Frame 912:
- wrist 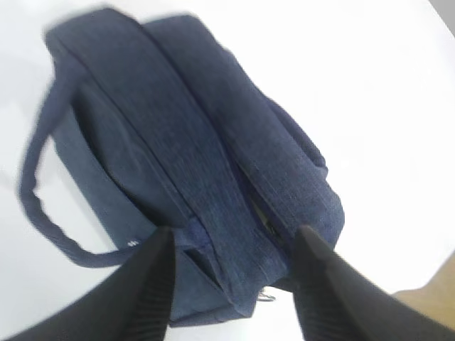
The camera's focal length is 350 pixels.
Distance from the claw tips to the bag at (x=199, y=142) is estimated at 0.10 m.
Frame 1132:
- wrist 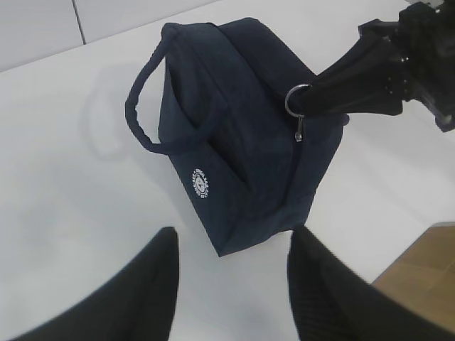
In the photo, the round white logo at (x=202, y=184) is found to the left of the gripper.
